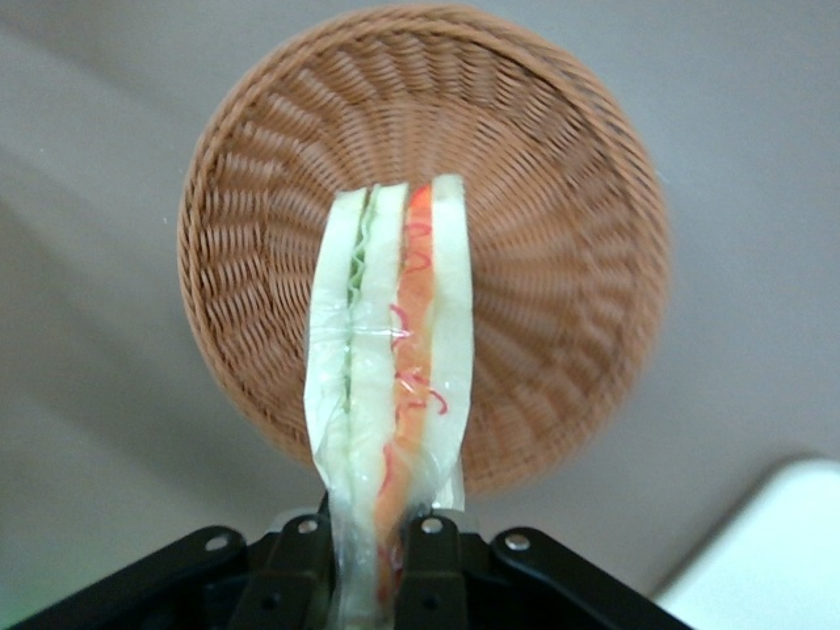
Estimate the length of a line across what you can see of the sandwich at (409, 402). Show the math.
Actual span ≈ 5.0 cm
Edge pixels: (305, 402), (469, 402)
Span in the image = 469 − 305 = 164 px
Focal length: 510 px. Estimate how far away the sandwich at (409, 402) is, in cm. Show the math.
Depth = focal length × actual span ÷ span in the image = 510 × 5.0 ÷ 164 = 15.5 cm
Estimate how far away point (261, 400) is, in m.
0.346
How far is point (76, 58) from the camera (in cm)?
35.1
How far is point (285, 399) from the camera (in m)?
0.354
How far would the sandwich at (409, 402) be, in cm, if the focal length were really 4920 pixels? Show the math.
Depth = focal length × actual span ÷ span in the image = 4920 × 5.0 ÷ 164 = 150.0 cm
